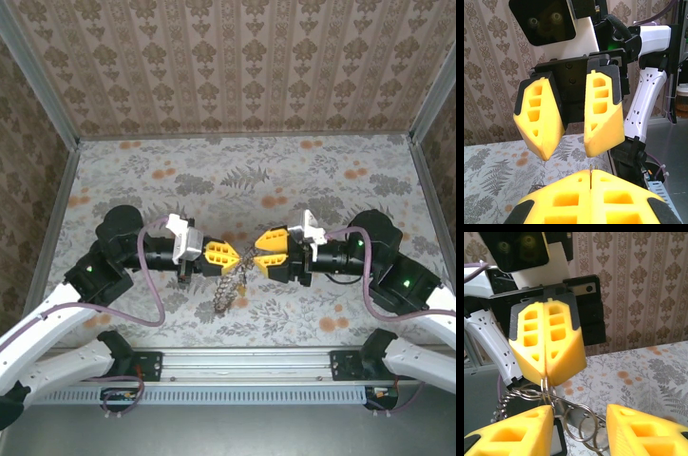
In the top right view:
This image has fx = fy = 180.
What's the distance from my viewpoint to the paper cup at (687,99), in metres? Roughly is fine.
Around 0.72m.

Estimate the distance from the camera to the surface at (478,209). [metres] Roughly is fine.
Around 0.51m.

Estimate how far from the lens the surface at (564,56) is. [metres] Roughly is fine.
Roughly 0.17m.

